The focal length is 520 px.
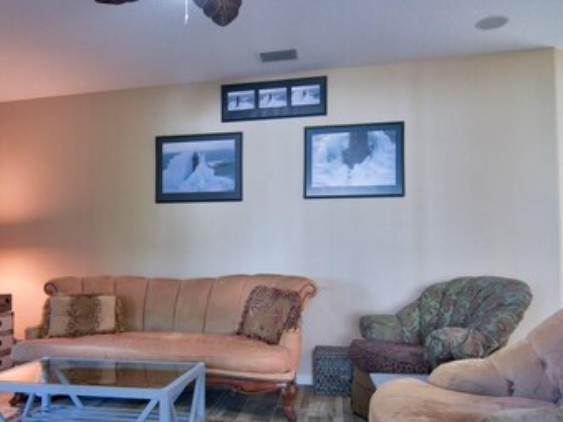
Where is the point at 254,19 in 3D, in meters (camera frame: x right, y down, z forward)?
(-0.20, -1.25, 3.54)

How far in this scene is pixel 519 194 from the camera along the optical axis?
4342 mm

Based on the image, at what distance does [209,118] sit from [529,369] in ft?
10.6

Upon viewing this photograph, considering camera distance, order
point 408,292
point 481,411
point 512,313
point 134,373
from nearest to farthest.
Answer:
point 481,411 < point 134,373 < point 512,313 < point 408,292

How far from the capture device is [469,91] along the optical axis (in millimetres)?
4465

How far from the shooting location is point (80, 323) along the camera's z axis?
369 cm

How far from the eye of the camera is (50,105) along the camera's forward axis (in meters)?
4.82

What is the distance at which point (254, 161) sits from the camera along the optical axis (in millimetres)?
4551

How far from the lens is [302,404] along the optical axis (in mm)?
3653

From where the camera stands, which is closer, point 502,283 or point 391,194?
point 502,283

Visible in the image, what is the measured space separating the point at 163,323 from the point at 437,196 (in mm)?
2425

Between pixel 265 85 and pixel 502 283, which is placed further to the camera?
pixel 265 85

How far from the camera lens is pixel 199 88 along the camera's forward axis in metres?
4.68

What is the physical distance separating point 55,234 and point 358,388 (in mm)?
3091

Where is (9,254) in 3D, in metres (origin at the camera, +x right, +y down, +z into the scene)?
(-2.67, 0.41, 4.71)

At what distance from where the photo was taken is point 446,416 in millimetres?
1852

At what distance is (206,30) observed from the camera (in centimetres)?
364

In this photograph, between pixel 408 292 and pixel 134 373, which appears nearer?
pixel 134 373

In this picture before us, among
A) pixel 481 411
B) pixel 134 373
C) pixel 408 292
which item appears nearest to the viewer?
pixel 481 411

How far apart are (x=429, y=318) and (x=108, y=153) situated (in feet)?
10.1

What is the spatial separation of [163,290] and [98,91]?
79.2 inches

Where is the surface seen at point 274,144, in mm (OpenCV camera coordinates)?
(-87, -558, 4548)

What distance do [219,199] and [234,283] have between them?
0.81 meters
